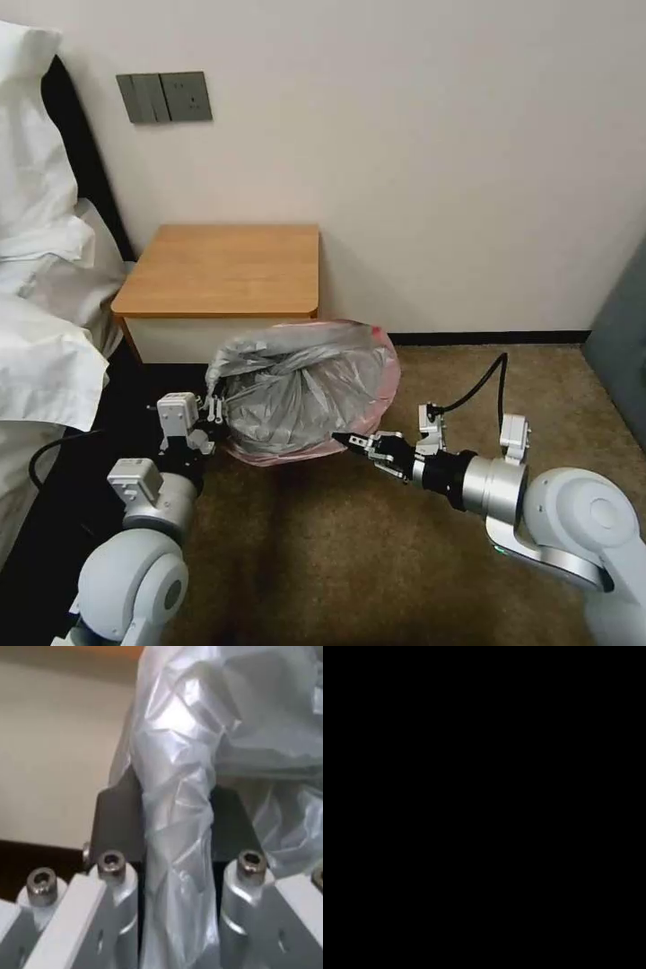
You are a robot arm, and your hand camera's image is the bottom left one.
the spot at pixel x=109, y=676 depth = 246mm.
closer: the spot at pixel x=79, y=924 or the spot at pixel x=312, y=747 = The spot at pixel x=79, y=924.
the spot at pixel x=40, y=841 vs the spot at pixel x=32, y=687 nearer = The spot at pixel x=32, y=687.
